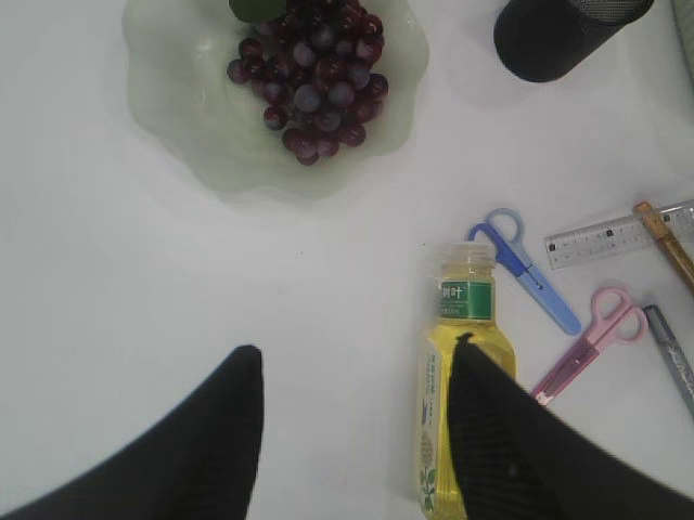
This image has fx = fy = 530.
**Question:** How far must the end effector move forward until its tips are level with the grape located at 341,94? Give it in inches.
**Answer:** About 10.9 inches.

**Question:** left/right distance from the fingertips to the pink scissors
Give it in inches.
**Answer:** Right by 8.2 inches.

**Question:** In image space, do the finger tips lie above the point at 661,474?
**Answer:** Yes.

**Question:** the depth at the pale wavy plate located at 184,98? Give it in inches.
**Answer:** About 16.3 inches.

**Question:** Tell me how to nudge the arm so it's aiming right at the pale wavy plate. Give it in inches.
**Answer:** Left by 5.1 inches, up by 1.1 inches.

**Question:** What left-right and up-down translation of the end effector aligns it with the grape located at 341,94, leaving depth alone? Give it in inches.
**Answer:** Left by 0.3 inches, up by 1.4 inches.

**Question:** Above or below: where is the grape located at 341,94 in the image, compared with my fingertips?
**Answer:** Above.

